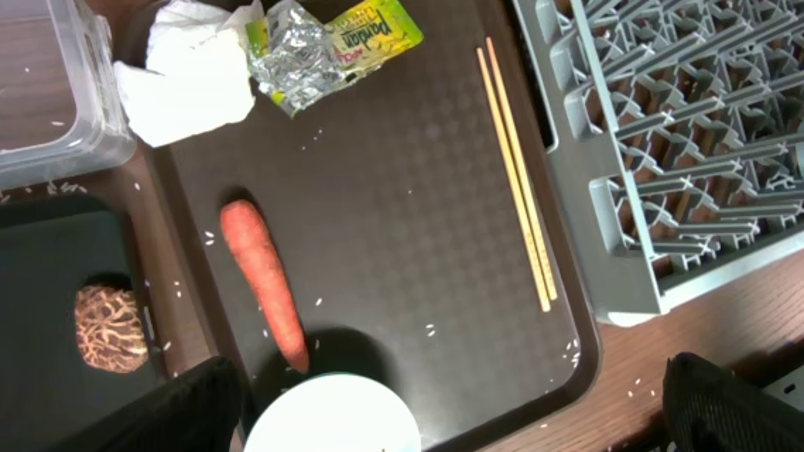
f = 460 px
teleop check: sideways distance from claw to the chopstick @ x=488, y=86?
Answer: It's 3.1cm to the right.
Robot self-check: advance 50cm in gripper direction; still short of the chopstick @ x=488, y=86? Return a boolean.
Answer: False
